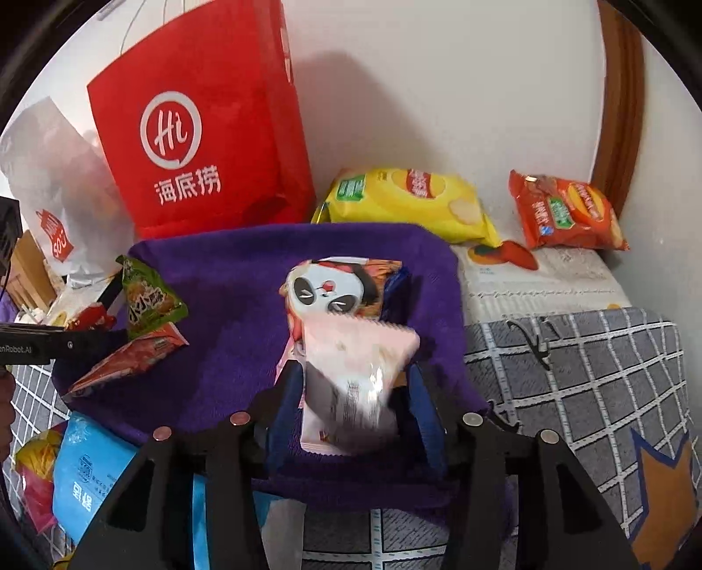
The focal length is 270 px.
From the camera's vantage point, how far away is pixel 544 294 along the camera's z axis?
205 millimetres

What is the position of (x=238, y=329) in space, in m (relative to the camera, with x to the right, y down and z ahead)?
(-0.092, 0.024, 0.195)

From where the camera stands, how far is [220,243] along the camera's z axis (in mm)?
246

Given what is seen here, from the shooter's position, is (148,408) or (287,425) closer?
(287,425)

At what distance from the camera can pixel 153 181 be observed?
8.41 inches

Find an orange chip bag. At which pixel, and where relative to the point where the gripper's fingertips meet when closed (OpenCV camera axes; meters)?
[566,215], offset (0.253, -0.138, 0.114)

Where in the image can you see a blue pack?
(88,473)

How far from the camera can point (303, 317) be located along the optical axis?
0.436ft

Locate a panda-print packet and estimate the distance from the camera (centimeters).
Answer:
[333, 285], 14.3 centimeters

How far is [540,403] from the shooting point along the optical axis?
134 mm

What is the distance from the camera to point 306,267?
15.0cm

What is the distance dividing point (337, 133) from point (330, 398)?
0.32 meters

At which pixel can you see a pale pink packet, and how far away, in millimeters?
(359, 377), 118 millimeters

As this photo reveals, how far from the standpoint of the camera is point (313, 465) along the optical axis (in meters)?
0.12

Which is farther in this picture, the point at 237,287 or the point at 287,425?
the point at 237,287

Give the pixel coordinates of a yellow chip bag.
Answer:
(412, 201)

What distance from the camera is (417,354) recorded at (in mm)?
142

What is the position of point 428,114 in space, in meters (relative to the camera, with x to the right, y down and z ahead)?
(0.091, -0.235, 0.277)

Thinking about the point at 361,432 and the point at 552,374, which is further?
the point at 552,374

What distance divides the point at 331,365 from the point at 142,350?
0.15 m

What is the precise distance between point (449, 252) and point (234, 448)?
209 mm

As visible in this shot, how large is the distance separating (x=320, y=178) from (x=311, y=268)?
24.0cm
